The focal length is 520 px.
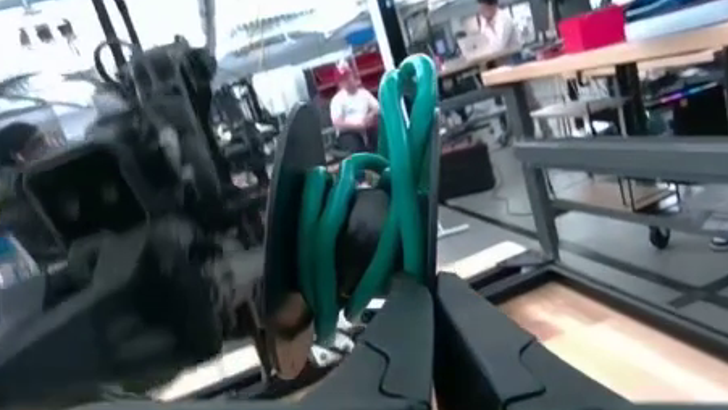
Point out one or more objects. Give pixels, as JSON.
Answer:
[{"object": "looped green cord", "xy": [410, 205]}]

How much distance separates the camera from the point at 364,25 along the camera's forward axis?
5.157 m

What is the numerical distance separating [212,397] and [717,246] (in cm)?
235.6

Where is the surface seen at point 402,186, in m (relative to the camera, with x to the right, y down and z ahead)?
(0.009, -0.004, 0.116)

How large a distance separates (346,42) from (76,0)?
7.766 feet

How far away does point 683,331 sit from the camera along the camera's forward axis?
1.628ft

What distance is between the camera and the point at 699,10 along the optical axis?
3.848 ft

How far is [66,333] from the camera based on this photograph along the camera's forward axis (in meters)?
0.164

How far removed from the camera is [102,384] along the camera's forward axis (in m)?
0.170

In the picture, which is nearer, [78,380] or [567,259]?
[78,380]

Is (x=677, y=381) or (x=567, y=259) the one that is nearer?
(x=677, y=381)

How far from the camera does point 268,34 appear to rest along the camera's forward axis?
196.43 inches

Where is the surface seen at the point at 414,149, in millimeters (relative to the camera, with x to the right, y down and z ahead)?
(11, -12, 116)

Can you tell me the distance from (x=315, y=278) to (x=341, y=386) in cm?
6.6

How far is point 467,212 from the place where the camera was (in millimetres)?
3766

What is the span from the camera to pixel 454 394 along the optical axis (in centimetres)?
8.2

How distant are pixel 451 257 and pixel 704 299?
4.459ft

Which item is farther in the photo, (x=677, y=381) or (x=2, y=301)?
(x=677, y=381)
